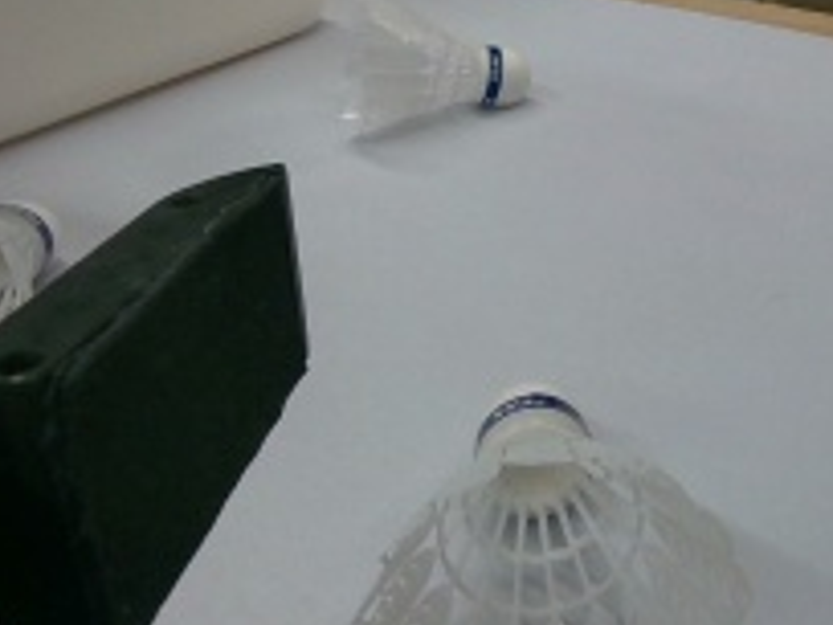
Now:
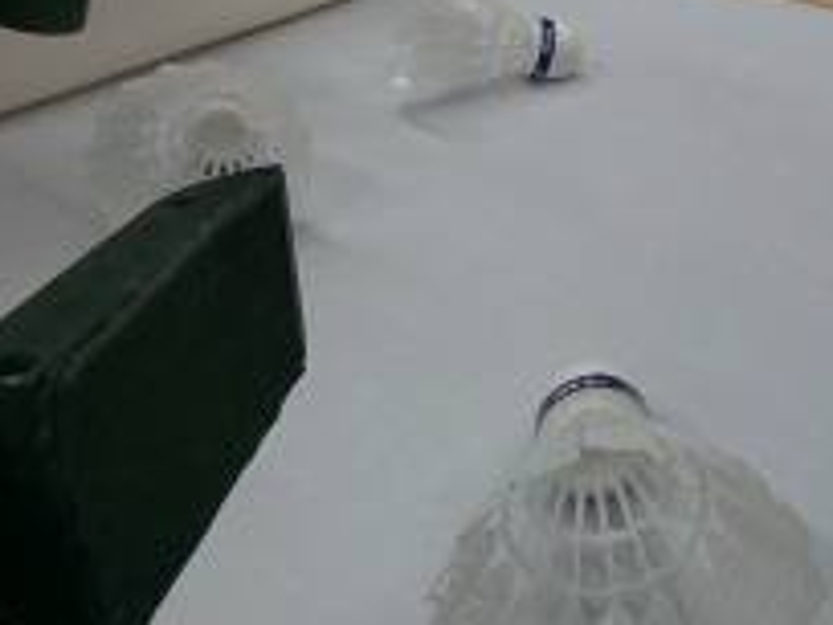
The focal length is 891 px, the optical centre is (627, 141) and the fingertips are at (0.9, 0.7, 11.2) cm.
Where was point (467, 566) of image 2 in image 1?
[399, 591]
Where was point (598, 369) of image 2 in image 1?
[537, 390]
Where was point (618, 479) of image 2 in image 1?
[559, 498]
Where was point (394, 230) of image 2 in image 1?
[340, 263]
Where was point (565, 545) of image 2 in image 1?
[506, 565]
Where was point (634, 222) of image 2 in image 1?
[583, 244]
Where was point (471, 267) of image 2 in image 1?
[417, 296]
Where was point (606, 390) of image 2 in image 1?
[544, 410]
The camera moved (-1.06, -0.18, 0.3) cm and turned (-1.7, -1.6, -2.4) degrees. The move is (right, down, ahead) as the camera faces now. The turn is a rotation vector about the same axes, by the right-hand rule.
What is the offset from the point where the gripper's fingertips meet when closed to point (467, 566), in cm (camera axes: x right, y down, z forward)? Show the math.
Same point in image 1: (399, 591)
Lens distortion: small
Corrected for the turn = (399, 591) rotated by (1.7, 1.6, 2.4) degrees = (411, 546)
Shift in x = 411 − 467 = -56 px
Pixels from centre = 411 − 627 = -216 px
Depth = (focal length × move right − pixels from centre × move ahead) / shift = (891 × (-1.06) − (-216) × 0.3) / (-56) = (-944.46 − (-64.8)) / (-56) = -879.66 / (-56) = 15.7 cm
Right of the camera = (x − centre x) × depth / focal length = (467 − 627) × 15.7 / 891 = -2.8 cm
Down from the camera = (y − centre y) × depth / focal length = (566 − 141) × 15.7 / 891 = 7.5 cm
Offset = (right, down, depth) − fingertips = (-2.8, 7.5, 15.7) − (0.9, 0.7, 11.2) = (-3.7, 6.8, 4.5) cm
Between the fingers? no
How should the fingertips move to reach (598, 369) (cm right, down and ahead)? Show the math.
Same point in image 1: (537, 390)
Lens distortion: small
Corrected for the turn = (537, 390) rotated by (1.7, 1.6, 2.4) degrees = (553, 358)
Shift in x = 553 − 598 = -45 px
Pixels from centre = 553 − 627 = -74 px
Depth = (focal length × move right − pixels from centre × move ahead) / shift = (891 × (-1.06) − (-74) × 0.3) / (-45) = (-944.46 − (-22.2)) / (-45) = -922.26 / (-45) = 20.5 cm
Right of the camera = (x − centre x) × depth / focal length = (598 − 627) × 20.5 / 891 = -0.7 cm
Down from the camera = (y − centre y) × depth / focal length = (369 − 141) × 20.5 / 891 = 5.2 cm
Offset = (right, down, depth) − fingertips = (-0.7, 5.2, 20.5) − (0.9, 0.7, 11.2) = (-1.6, 4.5, 9.3) cm
Between the fingers? no
